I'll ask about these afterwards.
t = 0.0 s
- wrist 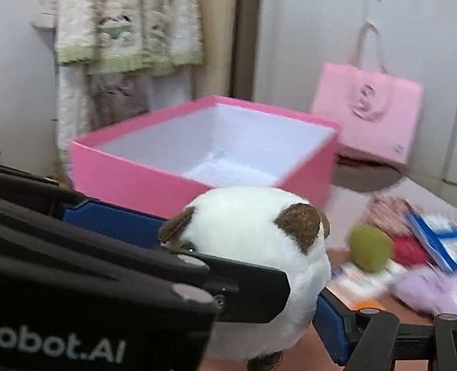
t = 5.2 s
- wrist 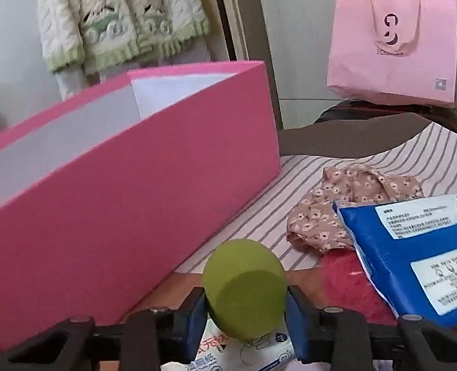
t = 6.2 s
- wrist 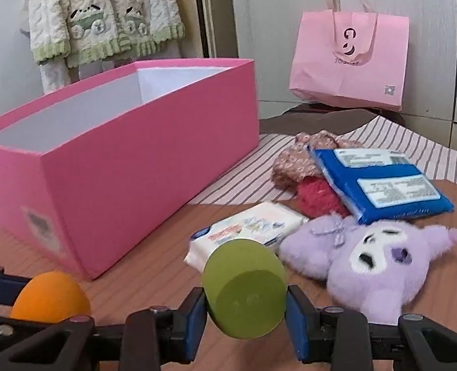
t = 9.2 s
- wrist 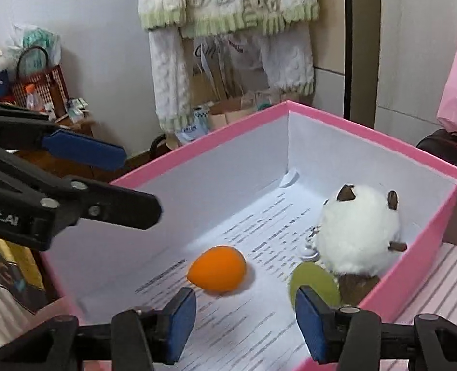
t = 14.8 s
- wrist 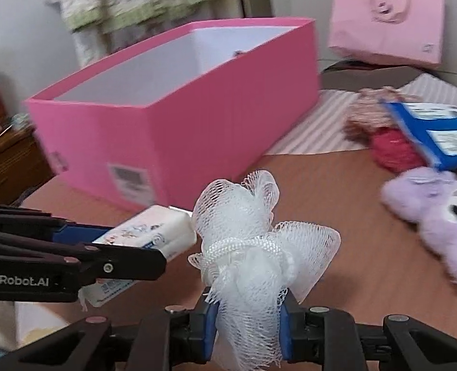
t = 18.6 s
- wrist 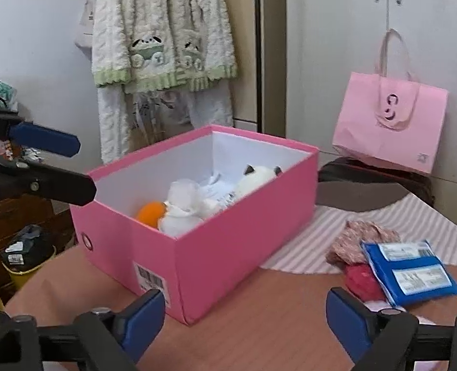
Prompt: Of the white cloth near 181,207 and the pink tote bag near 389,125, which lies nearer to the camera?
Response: white cloth

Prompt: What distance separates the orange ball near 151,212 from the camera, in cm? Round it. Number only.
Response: 50

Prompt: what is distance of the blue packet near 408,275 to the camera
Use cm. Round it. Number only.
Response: 35

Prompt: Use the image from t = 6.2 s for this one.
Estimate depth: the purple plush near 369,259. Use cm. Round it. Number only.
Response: 20

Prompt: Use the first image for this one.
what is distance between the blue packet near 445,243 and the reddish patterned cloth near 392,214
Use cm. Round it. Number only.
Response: 8

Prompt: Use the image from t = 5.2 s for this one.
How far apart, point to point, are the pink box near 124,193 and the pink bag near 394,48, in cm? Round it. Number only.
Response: 75

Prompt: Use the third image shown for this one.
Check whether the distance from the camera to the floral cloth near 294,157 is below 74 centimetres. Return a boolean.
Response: True

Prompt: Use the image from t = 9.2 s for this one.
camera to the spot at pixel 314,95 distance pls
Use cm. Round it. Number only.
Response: 133

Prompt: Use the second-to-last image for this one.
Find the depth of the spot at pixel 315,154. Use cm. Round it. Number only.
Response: 35

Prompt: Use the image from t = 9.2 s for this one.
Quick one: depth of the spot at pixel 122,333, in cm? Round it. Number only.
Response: 8

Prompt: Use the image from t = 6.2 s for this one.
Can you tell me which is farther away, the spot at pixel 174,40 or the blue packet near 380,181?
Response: spot at pixel 174,40

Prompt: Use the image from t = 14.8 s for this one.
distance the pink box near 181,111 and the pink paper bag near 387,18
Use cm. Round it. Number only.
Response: 83

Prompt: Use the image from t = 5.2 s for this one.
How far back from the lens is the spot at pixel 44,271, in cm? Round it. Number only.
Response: 17

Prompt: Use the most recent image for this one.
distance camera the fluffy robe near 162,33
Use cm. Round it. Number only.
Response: 117

